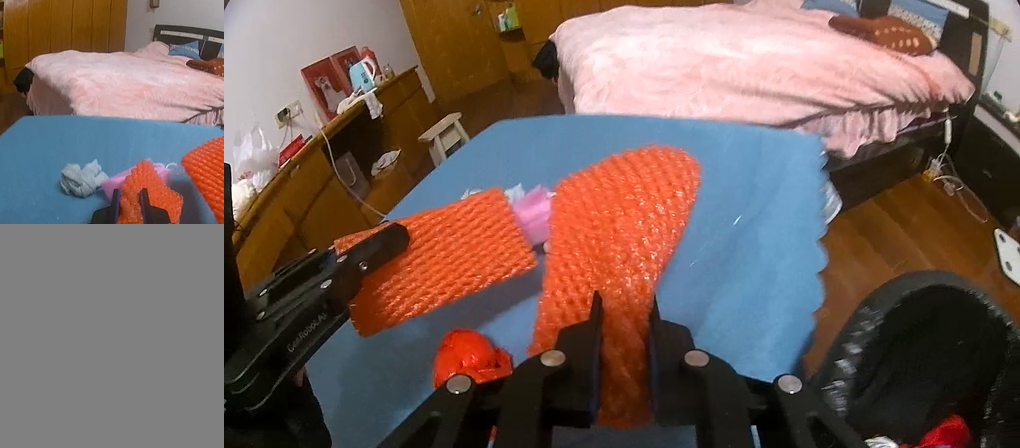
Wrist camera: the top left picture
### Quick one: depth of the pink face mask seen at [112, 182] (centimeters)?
22.0 cm

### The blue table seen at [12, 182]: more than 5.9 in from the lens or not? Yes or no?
Yes

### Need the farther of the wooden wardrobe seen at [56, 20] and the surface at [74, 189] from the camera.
The wooden wardrobe seen at [56, 20]

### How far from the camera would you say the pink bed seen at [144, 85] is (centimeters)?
73.1 cm

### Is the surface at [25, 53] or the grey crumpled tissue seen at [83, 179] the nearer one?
The grey crumpled tissue seen at [83, 179]

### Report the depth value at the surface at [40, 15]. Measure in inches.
96.9 in

